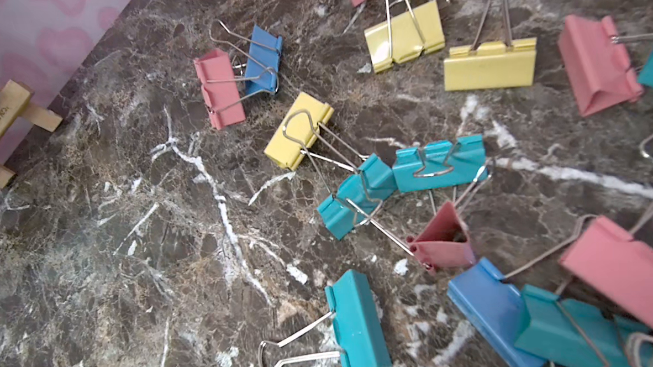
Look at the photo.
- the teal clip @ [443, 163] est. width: 0.027m.
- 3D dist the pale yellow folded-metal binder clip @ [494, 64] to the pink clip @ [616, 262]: 0.124m.
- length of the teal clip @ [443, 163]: 0.051m.
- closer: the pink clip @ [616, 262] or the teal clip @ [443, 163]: The pink clip.
